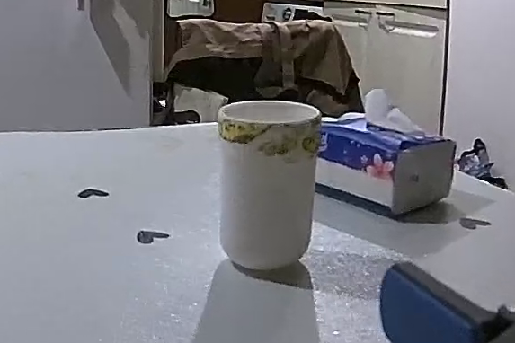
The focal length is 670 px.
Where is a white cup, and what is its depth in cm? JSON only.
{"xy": [268, 138], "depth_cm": 39.9}
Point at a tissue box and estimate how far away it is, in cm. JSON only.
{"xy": [392, 171], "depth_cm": 49.7}
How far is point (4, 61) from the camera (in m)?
1.382
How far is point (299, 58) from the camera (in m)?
1.493
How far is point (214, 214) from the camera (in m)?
0.530
